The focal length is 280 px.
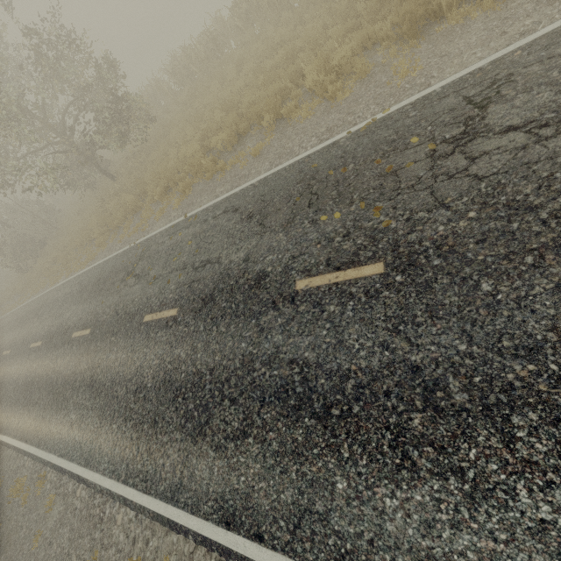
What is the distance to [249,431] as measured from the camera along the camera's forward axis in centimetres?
425

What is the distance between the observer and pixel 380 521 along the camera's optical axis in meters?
2.90

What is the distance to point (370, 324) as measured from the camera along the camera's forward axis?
12.5ft

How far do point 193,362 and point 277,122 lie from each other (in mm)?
7422

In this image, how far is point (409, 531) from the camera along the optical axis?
8.98 feet

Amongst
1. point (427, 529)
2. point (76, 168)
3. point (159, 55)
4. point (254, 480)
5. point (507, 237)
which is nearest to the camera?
point (427, 529)

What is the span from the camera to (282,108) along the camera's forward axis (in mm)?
8625

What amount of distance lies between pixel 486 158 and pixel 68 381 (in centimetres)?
1189

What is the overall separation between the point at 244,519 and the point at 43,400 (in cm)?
963

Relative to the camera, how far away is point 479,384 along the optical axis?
2.86 m

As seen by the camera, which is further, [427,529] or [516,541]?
[427,529]

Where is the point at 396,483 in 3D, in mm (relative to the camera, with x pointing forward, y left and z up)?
(2943, -1219, -2129)

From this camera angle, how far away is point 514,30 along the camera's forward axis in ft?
15.8

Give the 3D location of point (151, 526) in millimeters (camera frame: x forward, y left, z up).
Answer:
(4824, 2224, -4229)

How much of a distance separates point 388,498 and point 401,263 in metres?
2.75

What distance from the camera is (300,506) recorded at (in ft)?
11.2

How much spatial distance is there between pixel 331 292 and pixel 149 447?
466 cm

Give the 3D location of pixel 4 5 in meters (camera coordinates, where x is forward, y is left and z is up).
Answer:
(12.32, 12.11, 12.07)

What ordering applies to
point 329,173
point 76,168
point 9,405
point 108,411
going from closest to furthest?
point 329,173, point 108,411, point 9,405, point 76,168

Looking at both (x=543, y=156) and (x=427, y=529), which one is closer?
(x=427, y=529)

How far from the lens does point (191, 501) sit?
4.40 meters

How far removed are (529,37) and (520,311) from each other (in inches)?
183
